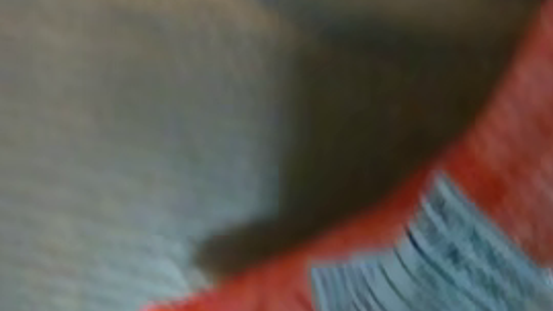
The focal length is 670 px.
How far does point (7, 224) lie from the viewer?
14.0cm

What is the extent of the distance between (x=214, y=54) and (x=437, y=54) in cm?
4.2

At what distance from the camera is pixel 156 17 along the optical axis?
0.13 m

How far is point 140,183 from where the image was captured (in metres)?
0.14

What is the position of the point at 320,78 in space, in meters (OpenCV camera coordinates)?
(0.009, -0.014, 0.127)

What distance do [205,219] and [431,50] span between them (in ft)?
0.18

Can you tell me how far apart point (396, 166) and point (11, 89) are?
0.07m

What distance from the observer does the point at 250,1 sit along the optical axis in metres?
0.13

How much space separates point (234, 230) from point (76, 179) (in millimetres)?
31

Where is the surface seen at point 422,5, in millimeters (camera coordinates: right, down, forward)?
(27, -28, 123)

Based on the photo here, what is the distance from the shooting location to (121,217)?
0.445 feet

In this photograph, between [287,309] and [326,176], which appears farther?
[326,176]

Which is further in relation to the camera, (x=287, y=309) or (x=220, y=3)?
(x=220, y=3)

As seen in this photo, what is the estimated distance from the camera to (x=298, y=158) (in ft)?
0.42

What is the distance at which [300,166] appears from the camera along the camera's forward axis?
5.08 inches

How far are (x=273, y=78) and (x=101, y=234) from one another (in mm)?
45

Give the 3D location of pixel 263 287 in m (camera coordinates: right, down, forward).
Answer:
(-0.002, 0.021, 0.109)

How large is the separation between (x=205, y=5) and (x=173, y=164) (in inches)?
1.20

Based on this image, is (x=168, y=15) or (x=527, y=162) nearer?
(x=527, y=162)

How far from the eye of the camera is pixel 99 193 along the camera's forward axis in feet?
0.45

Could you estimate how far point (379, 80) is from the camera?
0.12 metres
